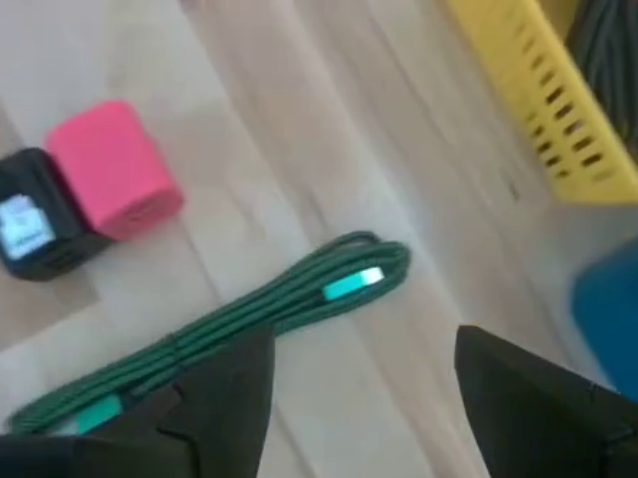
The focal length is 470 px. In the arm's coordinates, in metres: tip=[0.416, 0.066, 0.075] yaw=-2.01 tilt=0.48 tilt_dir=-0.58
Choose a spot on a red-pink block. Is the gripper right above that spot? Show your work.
Red-pink block: pixel (101, 149)
Where the gripper would land: (333, 330)
Gap right in the image ≈ -0.086 m
Gap up in the image ≈ 0.065 m
Image right, in the arm's axes = (cos(yaw), sin(yaw)) = (cos(-2.01), sin(-2.01)) = (-0.425, -0.905)
Image up, in the arm's axes = (-sin(yaw), cos(yaw)) = (0.905, -0.425)
Move = gap right × image right + gap up × image up = -0.086 × (-0.425, -0.905) + 0.065 × (0.905, -0.425) = (0.095, 0.050) m
New position = tip + move = (0.416, 0.066) + (0.095, 0.050) = (0.511, 0.116) m
Length of the move = √(0.095² + 0.050²) = 0.107 m
Lined up (within 0.02 m)? 0.107 ≥ 0.02, so no
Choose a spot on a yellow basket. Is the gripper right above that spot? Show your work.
Yellow basket: pixel (514, 29)
Where the gripper would land: (333, 330)
Gap right in the image ≈ 0.069 m
Gap up in the image ≈ 0.117 m
Image right, in the arm's axes = (cos(yaw), sin(yaw)) = (cos(-2.01), sin(-2.01)) = (-0.425, -0.905)
Image up, in the arm's axes = (-sin(yaw), cos(yaw)) = (0.905, -0.425)
Move = gap right × image right + gap up × image up = 0.069 × (-0.425, -0.905) + 0.117 × (0.905, -0.425) = (0.077, -0.112) m
New position = tip + move = (0.416, 0.066) + (0.077, -0.112) = (0.493, -0.046) m
Length of the move = √(0.077² + (-0.112)²) = 0.136 m
Lined up (within 0.02 m)? 0.136 ≥ 0.02, so no
